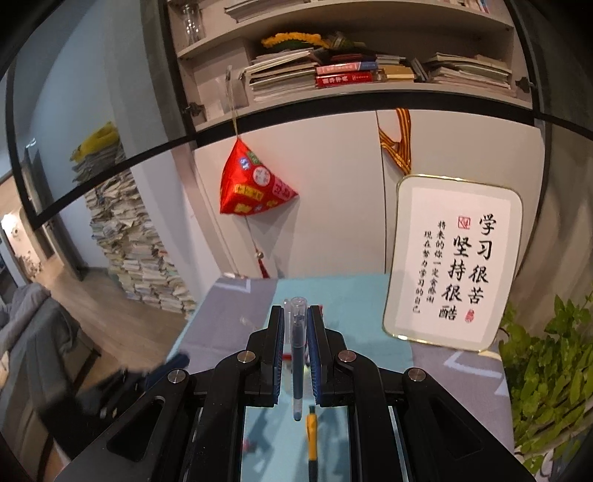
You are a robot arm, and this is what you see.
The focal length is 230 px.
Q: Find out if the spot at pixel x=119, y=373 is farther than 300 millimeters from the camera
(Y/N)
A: N.
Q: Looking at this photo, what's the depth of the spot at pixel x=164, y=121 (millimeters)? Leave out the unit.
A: 478
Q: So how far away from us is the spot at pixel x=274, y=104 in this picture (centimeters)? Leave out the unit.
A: 48.2
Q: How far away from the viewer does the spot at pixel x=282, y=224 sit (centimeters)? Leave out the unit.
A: 66.7
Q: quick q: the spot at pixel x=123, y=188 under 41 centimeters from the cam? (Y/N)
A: N.
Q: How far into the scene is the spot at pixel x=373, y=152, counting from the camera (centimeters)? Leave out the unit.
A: 48.3
